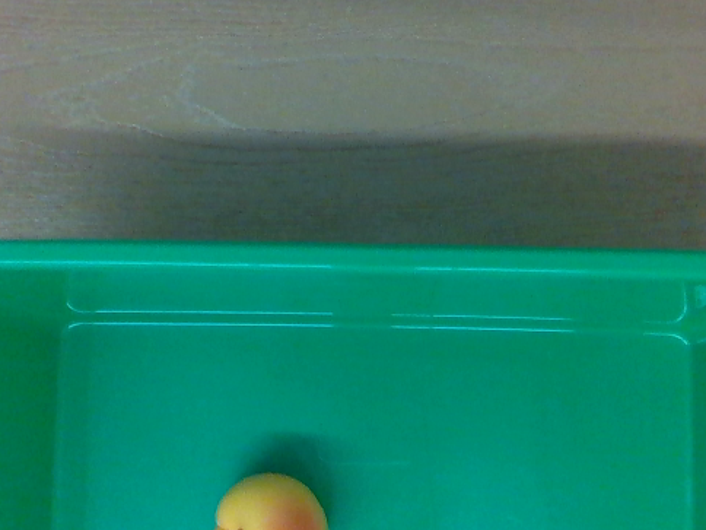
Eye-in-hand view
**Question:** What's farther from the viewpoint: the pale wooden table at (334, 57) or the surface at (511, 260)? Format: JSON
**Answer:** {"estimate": "pale wooden table at (334, 57)"}

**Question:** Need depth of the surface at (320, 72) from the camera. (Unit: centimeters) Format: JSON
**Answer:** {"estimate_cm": 50}

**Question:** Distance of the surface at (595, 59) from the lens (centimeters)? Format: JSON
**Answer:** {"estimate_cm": 51}

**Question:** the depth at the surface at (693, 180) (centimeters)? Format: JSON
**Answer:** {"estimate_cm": 50}

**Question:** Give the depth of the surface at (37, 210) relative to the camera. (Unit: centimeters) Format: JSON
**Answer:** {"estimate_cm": 50}

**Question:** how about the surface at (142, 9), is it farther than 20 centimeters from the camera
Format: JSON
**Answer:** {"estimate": true}

